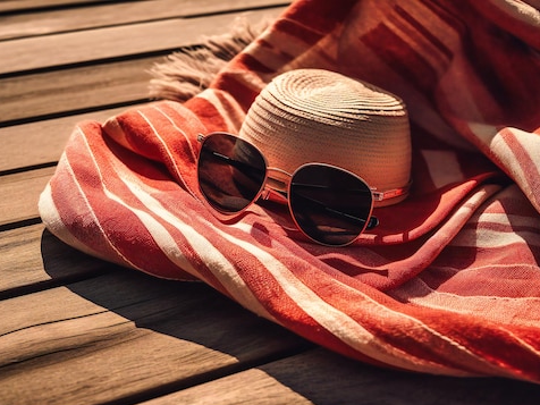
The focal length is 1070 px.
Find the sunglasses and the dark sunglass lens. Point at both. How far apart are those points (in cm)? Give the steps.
Sunglasses: at (304, 190), depth ≈ 80.3 cm
Dark sunglass lens: at (329, 203), depth ≈ 80.3 cm
Gap in the image plane ≈ 2.1 cm
Depth gap = 80.3 - 80.3 = 0.0 cm
Total distance = sqrt(gap in the image plane^2 + depth gap^2) = sqrt(2.1^2 + 0.0^2) = 2.1 cm
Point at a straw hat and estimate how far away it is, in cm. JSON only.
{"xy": [332, 128], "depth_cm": 81.2}
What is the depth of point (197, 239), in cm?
76.0
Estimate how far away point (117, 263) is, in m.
0.790
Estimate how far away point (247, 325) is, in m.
0.744
